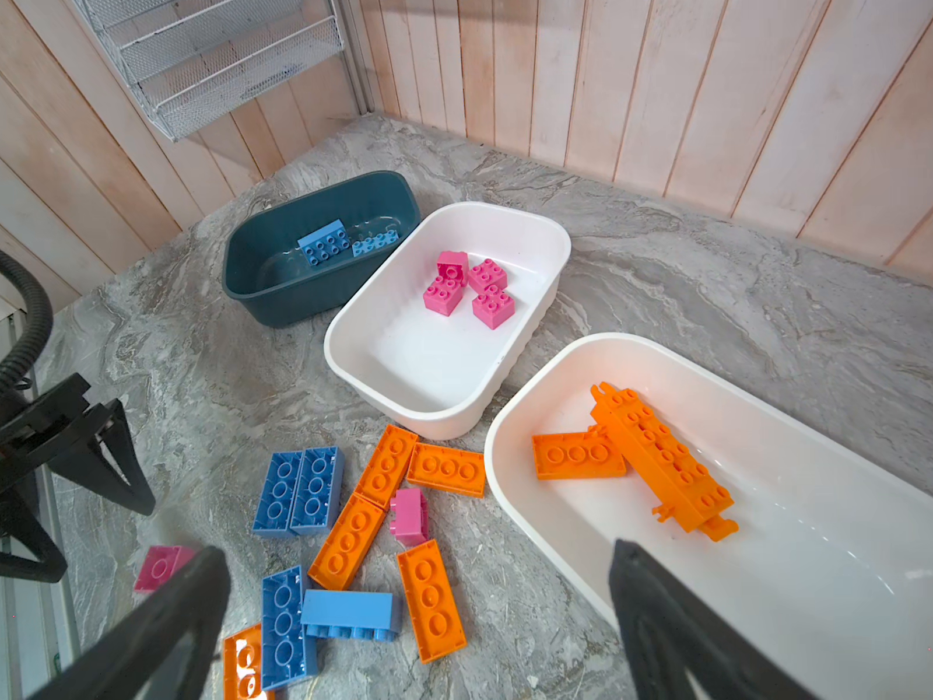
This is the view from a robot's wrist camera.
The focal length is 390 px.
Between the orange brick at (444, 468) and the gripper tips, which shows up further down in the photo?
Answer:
the gripper tips
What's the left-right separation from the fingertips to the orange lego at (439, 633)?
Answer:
right by 0.7 inches
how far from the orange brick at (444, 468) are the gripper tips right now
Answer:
9.5 inches
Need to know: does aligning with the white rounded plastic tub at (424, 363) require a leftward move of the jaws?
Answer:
no
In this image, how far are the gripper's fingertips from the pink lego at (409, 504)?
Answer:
8.3 inches
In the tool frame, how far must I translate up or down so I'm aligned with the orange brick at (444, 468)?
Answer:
down by 5.9 inches
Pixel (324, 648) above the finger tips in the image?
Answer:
no
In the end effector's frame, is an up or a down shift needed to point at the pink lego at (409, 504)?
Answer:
down
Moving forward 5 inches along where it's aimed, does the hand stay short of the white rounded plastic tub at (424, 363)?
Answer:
yes
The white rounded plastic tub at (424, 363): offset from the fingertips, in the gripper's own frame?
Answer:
right by 0.5 inches, then down by 4.4 inches, then forward by 11.4 inches
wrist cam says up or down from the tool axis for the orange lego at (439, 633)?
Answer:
down
